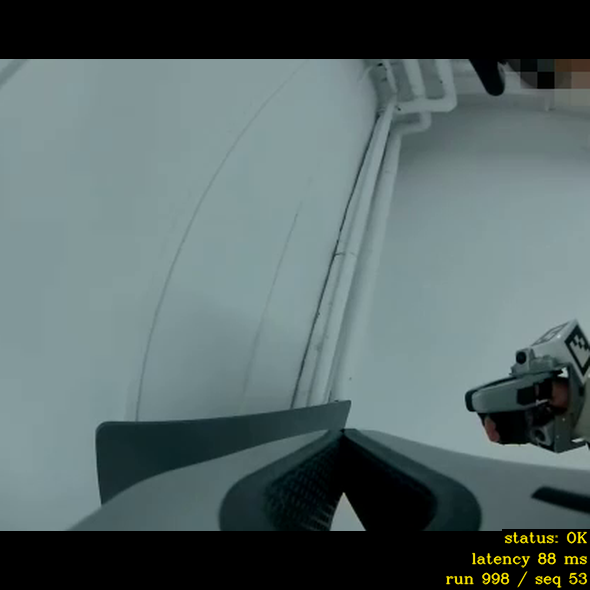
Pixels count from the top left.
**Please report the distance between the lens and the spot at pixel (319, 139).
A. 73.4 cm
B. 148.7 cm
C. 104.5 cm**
A

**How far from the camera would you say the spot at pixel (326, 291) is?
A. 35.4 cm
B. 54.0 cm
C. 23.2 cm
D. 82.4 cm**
D

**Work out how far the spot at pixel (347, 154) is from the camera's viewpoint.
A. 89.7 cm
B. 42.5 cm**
A

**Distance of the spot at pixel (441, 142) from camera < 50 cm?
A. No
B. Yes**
A

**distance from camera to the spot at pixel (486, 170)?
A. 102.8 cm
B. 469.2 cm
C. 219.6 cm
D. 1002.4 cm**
A

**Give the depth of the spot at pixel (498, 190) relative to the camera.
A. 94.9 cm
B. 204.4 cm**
A

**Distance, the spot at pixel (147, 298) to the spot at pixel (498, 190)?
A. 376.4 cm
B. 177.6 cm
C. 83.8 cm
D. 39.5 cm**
B

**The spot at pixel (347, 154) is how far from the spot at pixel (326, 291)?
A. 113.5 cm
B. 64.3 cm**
B

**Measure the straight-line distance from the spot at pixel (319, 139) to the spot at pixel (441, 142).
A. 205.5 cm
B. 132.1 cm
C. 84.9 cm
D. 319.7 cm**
B

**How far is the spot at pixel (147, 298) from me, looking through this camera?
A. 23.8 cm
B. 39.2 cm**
B

